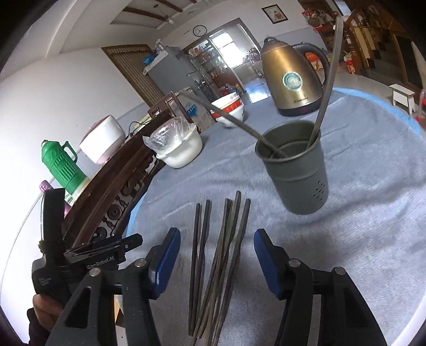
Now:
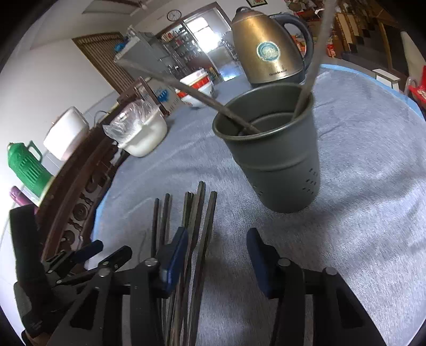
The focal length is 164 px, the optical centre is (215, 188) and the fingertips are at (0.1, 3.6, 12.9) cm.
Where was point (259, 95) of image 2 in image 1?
[285, 128]
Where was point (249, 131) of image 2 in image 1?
[278, 154]
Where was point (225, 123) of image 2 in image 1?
[262, 149]
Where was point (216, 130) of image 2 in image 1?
[258, 153]
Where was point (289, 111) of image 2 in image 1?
[305, 140]
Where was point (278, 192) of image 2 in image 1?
[296, 198]
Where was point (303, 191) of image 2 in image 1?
[313, 197]
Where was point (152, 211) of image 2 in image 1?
[194, 214]
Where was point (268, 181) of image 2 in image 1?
[290, 189]
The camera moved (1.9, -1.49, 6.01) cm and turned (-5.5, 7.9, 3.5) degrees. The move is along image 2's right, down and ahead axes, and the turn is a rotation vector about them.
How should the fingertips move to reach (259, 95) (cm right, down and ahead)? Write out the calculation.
In image 1: (285, 128)
Lens distortion: too large to triangulate
Depth by eye ≈ 13.2 cm
Right of the camera ≈ 4.2 cm
Down from the camera ≈ -8.7 cm
Offset = (right, down, depth) − fingertips = (4.2, -8.7, 13.2) − (0.1, 3.6, 12.9) = (4.1, -12.3, 0.3) cm
Would the fingertips close on that exact spot? no
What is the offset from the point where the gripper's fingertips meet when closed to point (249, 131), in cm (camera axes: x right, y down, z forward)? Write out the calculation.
In image 1: (278, 154)
Lens distortion: small
Without the rotation = (278, 154) rotated by (5.5, -7.9, -3.5) degrees = (252, 136)
Parallax in y = 136 − 131 = 5 px, too small to triangulate
Depth by eye ≈ 14.5 cm
Right of the camera ≈ 3.2 cm
Down from the camera ≈ -5.3 cm
Offset = (right, down, depth) − fingertips = (3.2, -5.3, 14.5) − (0.1, 3.6, 12.9) = (3.1, -8.9, 1.6) cm
Would the fingertips close on that exact spot? no
